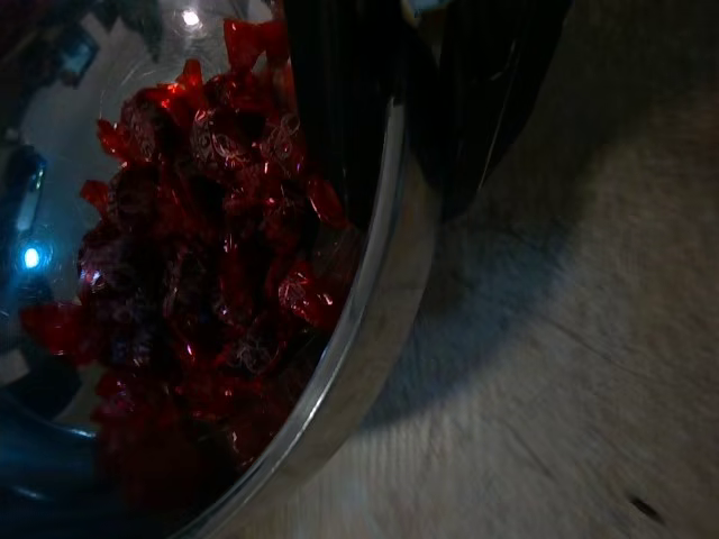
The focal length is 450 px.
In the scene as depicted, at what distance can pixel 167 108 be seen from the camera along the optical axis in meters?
0.14

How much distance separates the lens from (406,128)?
0.07m

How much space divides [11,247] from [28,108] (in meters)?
0.06

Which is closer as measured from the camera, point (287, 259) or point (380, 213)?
point (380, 213)

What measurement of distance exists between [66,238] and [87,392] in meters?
0.06

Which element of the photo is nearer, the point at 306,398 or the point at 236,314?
the point at 306,398

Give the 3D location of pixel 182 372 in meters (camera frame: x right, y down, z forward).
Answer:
(-0.057, 0.031, 0.141)

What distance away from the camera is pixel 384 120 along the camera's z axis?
2.66 inches

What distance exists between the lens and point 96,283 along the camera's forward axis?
0.476ft

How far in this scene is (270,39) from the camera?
0.13 m

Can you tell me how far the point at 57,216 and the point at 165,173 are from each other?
71mm

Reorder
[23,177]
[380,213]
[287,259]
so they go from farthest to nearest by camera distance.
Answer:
[23,177] → [287,259] → [380,213]

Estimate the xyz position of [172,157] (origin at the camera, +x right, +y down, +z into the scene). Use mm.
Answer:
(-59, -37, 138)

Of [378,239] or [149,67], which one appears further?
[149,67]

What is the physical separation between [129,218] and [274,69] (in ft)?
0.23

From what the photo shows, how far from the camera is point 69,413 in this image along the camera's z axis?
0.532 ft

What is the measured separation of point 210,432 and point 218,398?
0.01 metres

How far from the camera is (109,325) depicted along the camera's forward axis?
0.486ft

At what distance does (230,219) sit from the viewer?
0.13 metres

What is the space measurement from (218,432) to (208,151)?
8.4 centimetres

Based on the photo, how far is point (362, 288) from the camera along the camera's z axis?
0.229 feet

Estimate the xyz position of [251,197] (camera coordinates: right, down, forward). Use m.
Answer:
(-0.031, -0.022, 0.125)

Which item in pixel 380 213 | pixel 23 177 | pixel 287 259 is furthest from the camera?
pixel 23 177
